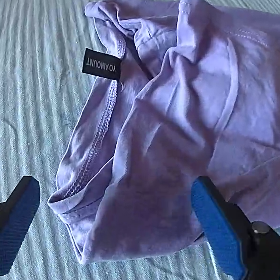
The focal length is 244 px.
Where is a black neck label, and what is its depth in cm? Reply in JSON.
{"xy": [102, 62], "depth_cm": 16.1}
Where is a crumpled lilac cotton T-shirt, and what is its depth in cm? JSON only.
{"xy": [228, 116], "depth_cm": 14.2}
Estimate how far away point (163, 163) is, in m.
0.131
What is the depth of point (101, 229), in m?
0.114
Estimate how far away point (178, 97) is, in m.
0.150
